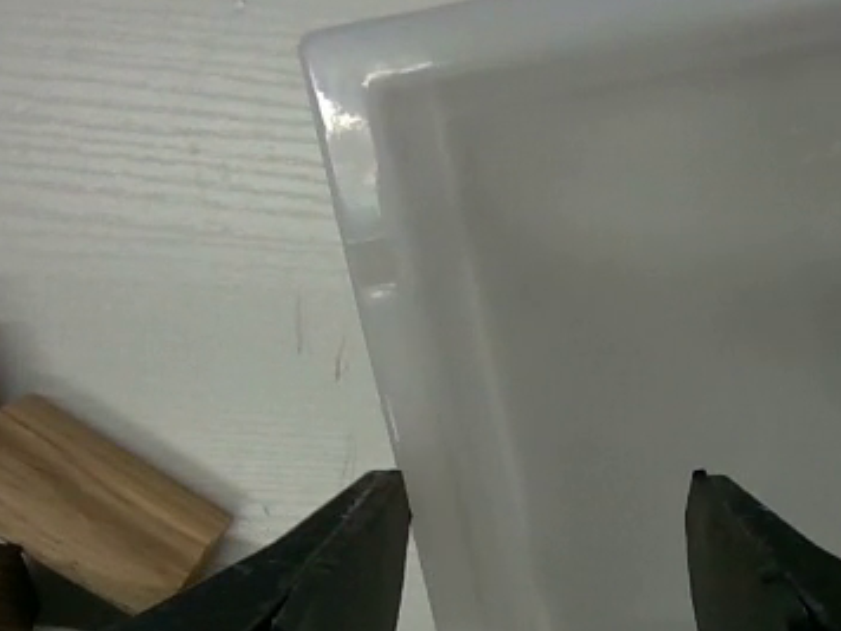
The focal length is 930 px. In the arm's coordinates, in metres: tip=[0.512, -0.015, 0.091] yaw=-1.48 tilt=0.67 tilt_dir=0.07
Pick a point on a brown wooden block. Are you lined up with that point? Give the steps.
Brown wooden block: at (43, 483)
Spot straight below the gripper: (542, 386)
Error right in the picture ≈ -0.118 m
Error up in the picture ≈ -0.020 m
Picture right, in the arm's axes = (cos(yaw), sin(yaw)) = (cos(-1.48), sin(-1.48)) = (0.091, -0.996)
Picture up, in the arm's axes = (-sin(yaw), cos(yaw)) = (0.996, 0.091)
Move = error right × picture right + error up × picture up = -0.118 × (0.091, -0.996) + (-0.020) × (0.996, 0.091) = (-0.031, 0.116) m
New position = tip + move = (0.512, -0.015) + (-0.031, 0.116) = (0.481, 0.101) m
Length of the move = √((-0.031)² + 0.116²) = 0.120 m
Lined up (within 0.02 m)? 0.120 ≥ 0.02, so no
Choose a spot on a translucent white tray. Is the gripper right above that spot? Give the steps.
Translucent white tray: at (752, 213)
Spot straight below the gripper: (542, 386)
Error right in the picture ≈ 0.050 m
Error up in the picture ≈ 0.041 m
Picture right, in the arm's axes = (cos(yaw), sin(yaw)) = (cos(-1.48), sin(-1.48)) = (0.091, -0.996)
Picture up, in the arm's axes = (-sin(yaw), cos(yaw)) = (0.996, 0.091)
Move = error right × picture right + error up × picture up = 0.050 × (0.091, -0.996) + 0.041 × (0.996, 0.091) = (0.045, -0.046) m
New position = tip + move = (0.512, -0.015) + (0.045, -0.046) = (0.557, -0.061) m
Length of the move = √(0.045² + (-0.046)²) = 0.064 m
Lined up (within 0.02 m)? 0.064 ≥ 0.02, so no
